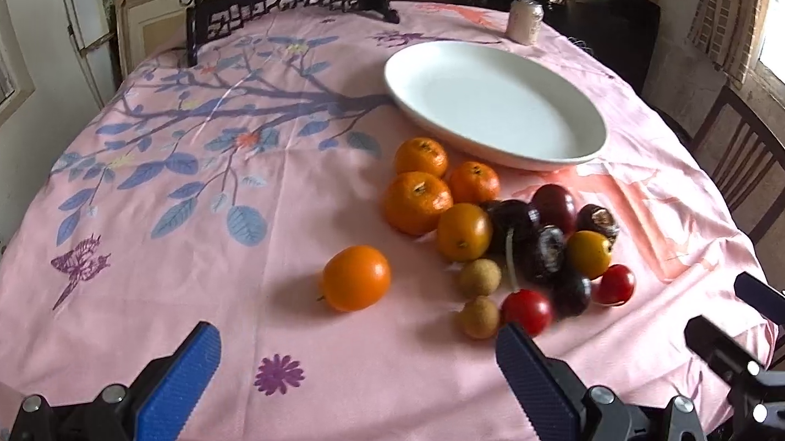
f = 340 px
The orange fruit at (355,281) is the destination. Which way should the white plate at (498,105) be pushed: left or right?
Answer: Left.
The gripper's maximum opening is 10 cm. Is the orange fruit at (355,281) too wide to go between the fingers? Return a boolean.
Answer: False
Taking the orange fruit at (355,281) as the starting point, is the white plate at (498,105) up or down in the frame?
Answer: Up.
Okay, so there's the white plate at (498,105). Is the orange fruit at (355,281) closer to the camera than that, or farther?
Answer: Closer.
